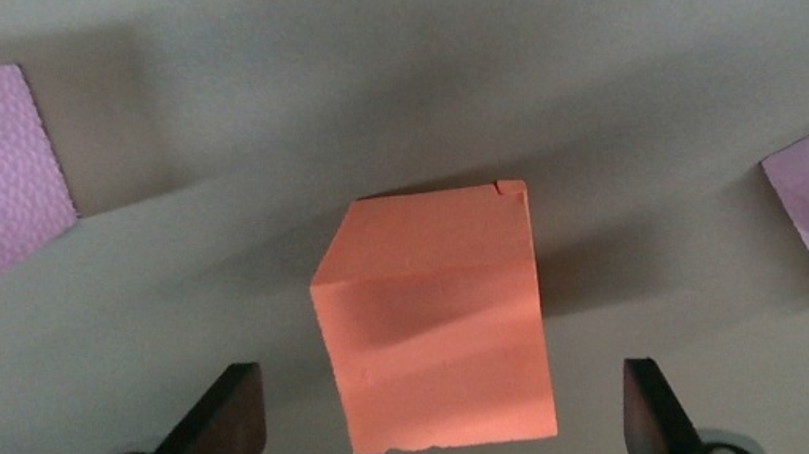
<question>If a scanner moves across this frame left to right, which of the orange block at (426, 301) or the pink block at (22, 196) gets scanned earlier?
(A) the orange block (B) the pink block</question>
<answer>(B)</answer>
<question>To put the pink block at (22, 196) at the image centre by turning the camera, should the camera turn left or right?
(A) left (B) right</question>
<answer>(A)</answer>
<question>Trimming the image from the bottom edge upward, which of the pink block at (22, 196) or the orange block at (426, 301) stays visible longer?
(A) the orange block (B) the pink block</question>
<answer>(B)</answer>
